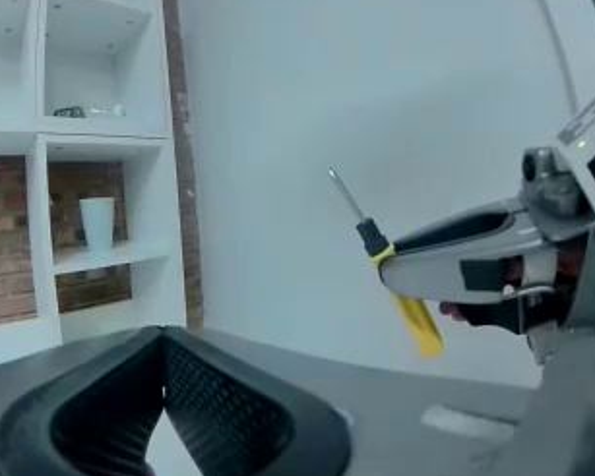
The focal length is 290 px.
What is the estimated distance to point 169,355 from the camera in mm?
97

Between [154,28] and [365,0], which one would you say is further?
[365,0]

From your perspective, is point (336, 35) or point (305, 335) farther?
point (305, 335)

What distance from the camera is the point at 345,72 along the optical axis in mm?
712

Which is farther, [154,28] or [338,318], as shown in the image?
[338,318]

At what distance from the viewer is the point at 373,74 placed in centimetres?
68.5

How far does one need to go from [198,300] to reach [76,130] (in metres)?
0.821

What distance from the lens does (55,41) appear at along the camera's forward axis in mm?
458

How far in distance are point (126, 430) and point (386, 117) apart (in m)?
0.757

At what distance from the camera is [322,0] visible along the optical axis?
68.3 cm

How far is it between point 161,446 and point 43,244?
385 mm

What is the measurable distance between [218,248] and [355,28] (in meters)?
0.807

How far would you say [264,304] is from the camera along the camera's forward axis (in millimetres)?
965

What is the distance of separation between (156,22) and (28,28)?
308mm

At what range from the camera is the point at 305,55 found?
2.450 ft

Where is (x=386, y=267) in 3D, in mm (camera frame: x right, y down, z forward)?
(60, 20, 212)

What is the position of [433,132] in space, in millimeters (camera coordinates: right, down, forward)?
(313, -219, 658)

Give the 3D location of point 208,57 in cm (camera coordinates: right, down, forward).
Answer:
(-27.5, -65.0, 89.4)

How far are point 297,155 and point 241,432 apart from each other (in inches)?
31.35

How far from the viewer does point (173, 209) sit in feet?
1.973

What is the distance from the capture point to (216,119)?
3.059 feet
